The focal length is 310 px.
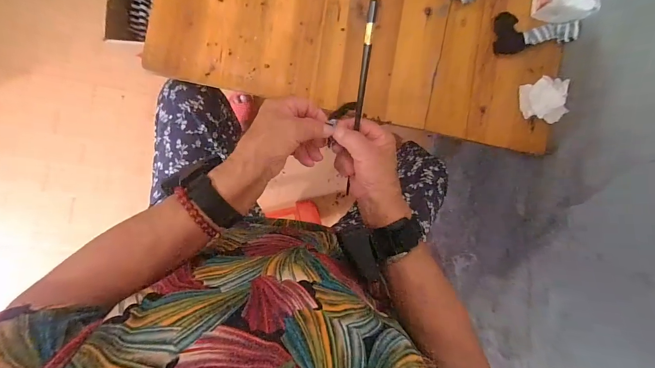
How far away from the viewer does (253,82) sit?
0.523 m

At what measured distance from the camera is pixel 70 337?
21.2cm

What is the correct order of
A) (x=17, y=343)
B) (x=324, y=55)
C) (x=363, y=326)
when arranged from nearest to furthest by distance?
1. (x=17, y=343)
2. (x=363, y=326)
3. (x=324, y=55)

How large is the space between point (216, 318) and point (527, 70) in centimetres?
68.4

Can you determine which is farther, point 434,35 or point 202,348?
point 434,35

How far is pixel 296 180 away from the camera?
3.277 ft

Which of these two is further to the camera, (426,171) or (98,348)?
(426,171)

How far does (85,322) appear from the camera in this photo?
0.229m

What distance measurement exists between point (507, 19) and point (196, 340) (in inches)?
27.99

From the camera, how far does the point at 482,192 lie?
0.785m

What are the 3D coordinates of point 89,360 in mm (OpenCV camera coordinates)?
(-145, 107, 190)

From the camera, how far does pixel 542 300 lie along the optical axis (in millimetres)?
574

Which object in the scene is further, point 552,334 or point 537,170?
point 537,170

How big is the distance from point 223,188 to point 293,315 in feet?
0.451

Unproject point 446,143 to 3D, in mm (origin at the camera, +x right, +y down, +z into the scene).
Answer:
(356, -121, 932)

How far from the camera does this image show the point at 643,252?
44.7 centimetres

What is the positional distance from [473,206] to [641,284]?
379 mm

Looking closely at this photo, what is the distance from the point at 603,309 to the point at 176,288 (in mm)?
609

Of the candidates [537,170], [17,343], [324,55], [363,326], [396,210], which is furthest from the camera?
[537,170]

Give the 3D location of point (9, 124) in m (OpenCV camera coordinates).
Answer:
(-0.860, -0.162, 0.846)

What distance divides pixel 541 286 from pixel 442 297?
0.352m

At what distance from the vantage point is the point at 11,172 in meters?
0.865

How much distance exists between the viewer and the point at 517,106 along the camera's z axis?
60.1 centimetres
